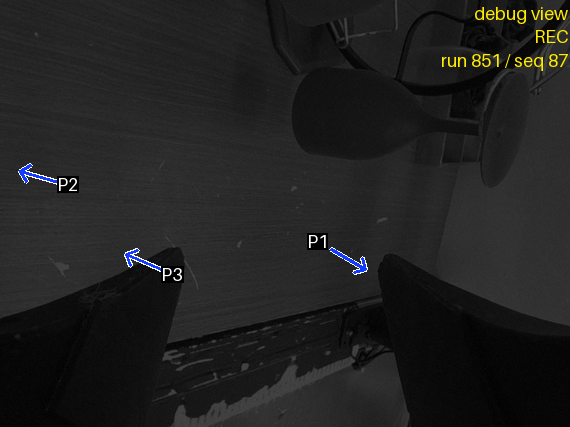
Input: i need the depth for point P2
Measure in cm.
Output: The camera is 27.3 centimetres from point P2.
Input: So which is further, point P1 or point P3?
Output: Point P1 is further.
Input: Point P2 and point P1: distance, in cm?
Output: Roughly 52.4 centimetres in a straight line.
